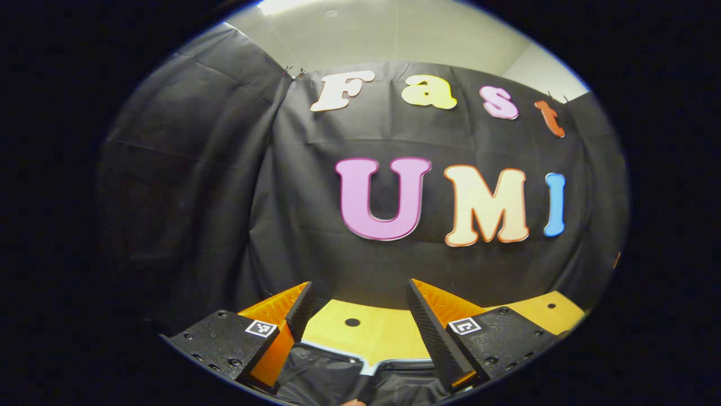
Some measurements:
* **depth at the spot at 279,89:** 70.3 centimeters
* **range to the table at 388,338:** 40.2 centimeters
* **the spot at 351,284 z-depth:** 63.2 centimeters
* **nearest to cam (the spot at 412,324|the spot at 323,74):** The spot at 412,324
